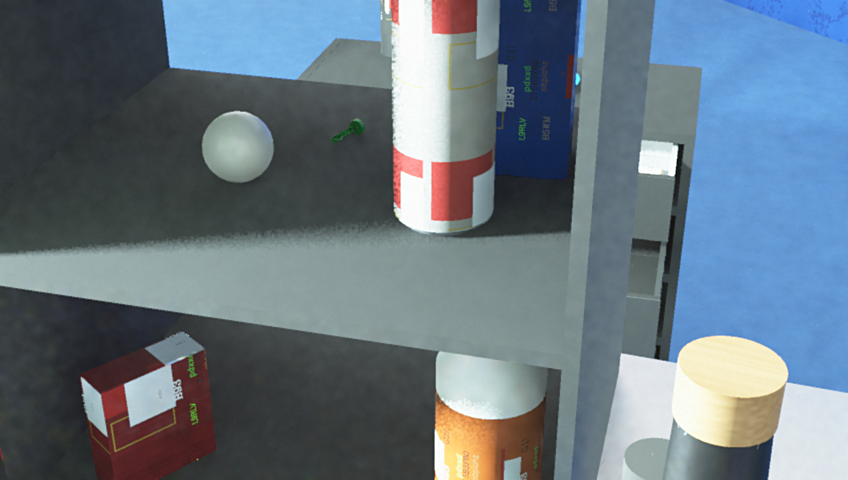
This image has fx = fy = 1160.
Seen from the camera, of the spot at pixel [476, 142] and the box at [149, 410] the further one is the box at [149, 410].
Seen from the camera, the ball at [237, 147] lies at a depth of 63 centimetres.
From the lens, the bottle at [488, 419] is about 63 centimetres away.
